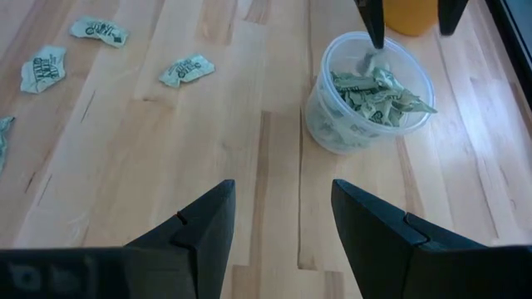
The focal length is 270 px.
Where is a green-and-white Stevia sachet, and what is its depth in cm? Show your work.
Pixel: (89, 27)
Edge pixels: (74, 23), (126, 37)
Apparent span = sqrt((126 - 74)**2 + (37 - 23)**2) = 54 px
Actual span ~ 5.6 cm
Depth = focal length * actual span / apparent span = 270 * 5.6 / 54 = 28.0 cm
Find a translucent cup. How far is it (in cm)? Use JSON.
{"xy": [344, 132], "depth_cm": 23.9}
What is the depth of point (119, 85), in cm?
26.8
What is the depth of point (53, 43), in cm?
26.9
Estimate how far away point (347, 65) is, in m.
0.270
